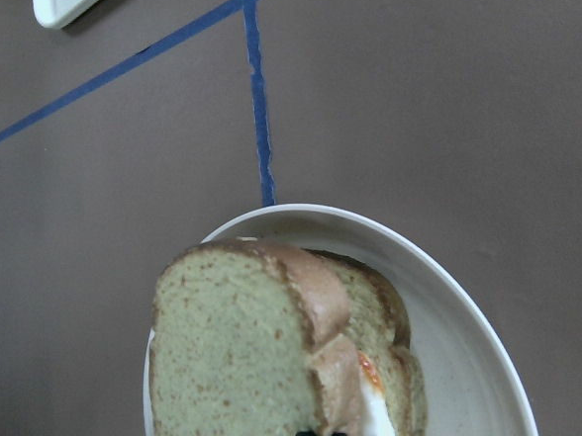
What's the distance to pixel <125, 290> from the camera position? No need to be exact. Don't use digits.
Thirty-two centimetres
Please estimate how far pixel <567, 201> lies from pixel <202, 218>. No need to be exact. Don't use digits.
Nineteen centimetres
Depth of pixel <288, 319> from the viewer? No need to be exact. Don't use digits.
Fifteen centimetres
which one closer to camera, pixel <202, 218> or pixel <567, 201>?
Pixel <567, 201>
